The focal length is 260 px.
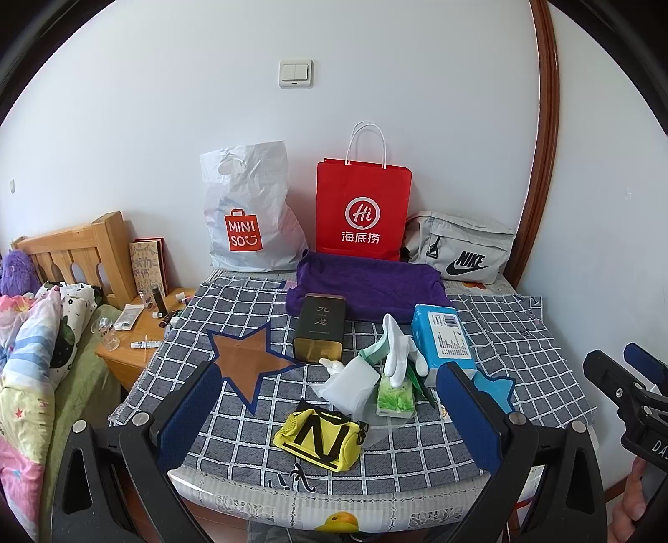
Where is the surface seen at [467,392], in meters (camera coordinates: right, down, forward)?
(0.051, 0.038, 0.081)

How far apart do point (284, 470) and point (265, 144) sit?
55.1 cm

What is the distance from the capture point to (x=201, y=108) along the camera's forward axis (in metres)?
0.531

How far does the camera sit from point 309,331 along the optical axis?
40.1cm

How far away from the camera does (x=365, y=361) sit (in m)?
0.381

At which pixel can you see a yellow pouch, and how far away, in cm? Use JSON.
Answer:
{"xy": [320, 437], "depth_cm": 29.8}

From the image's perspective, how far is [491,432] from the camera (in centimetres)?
6.1

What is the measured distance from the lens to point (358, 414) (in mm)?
324

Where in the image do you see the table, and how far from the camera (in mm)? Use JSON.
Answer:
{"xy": [234, 318], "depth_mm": 500}

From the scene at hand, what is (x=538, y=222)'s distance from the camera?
2.107 ft

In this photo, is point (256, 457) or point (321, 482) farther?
point (256, 457)

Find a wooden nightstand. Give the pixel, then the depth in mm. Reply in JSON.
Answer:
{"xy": [134, 334], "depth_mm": 630}

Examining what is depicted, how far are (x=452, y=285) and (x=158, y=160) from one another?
0.974 meters

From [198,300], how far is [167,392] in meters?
0.241

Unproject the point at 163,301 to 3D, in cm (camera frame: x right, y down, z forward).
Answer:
(-59.7, 3.9, 78.4)

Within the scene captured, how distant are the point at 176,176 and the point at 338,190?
519mm

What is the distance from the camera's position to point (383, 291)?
0.598m

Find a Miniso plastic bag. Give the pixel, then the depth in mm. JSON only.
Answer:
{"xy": [251, 226], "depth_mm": 533}

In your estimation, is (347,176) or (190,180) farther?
(190,180)

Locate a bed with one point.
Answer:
(34, 376)

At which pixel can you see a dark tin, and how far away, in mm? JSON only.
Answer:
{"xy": [320, 328], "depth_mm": 407}

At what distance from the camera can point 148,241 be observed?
28.73 inches

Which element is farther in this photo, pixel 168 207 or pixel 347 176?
pixel 168 207
